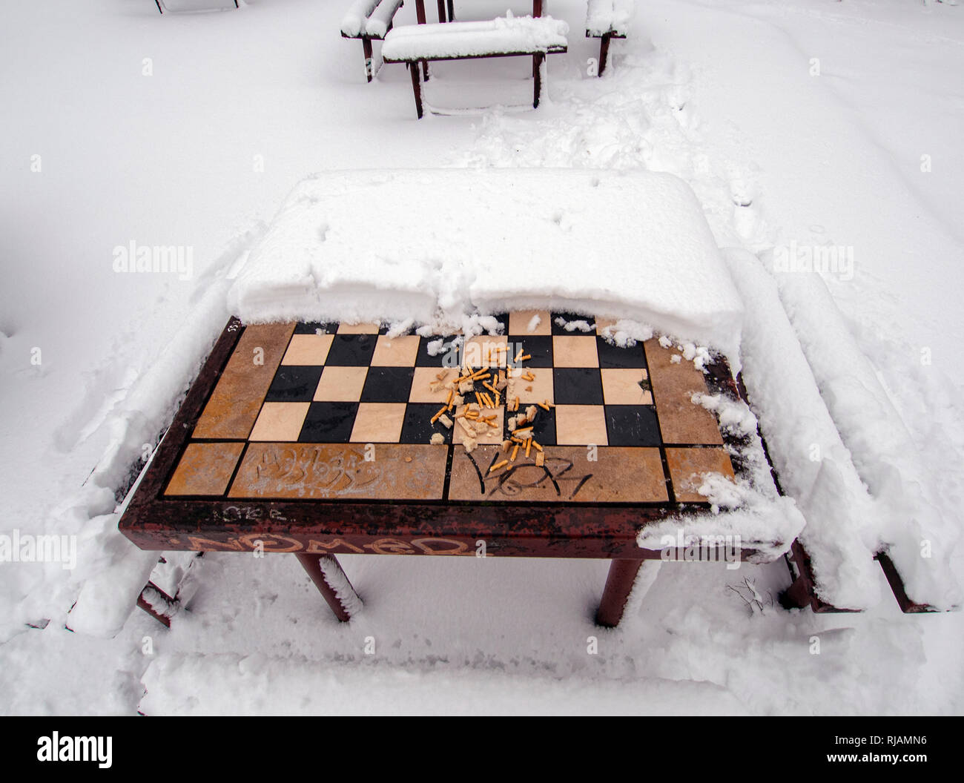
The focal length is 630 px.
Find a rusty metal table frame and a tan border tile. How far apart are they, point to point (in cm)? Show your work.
Rusty metal table frame: pixel (385, 520), depth ≈ 57.2 cm
Tan border tile: pixel (342, 472), depth ≈ 60.3 cm
Difference across the image ≈ 6.1 cm
Depth difference = 60.3 - 57.2 = 3.1 cm
Distance = √(difference across the image² + depth difference²) = √(6.1² + 3.1²) = 6.8 cm
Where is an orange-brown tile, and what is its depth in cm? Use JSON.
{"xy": [560, 477], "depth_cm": 59.1}
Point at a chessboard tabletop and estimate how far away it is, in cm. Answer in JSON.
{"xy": [434, 426], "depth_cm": 63.4}
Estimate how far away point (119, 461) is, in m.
0.70
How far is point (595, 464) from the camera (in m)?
0.60
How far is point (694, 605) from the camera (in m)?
0.81
